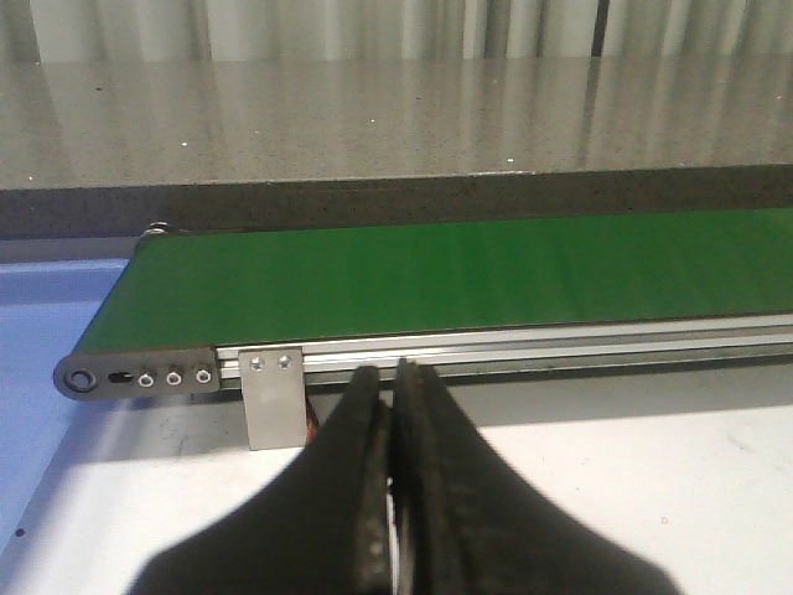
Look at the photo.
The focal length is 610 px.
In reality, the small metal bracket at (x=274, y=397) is 3 cm wide.
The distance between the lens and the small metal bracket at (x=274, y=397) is 34 cm.
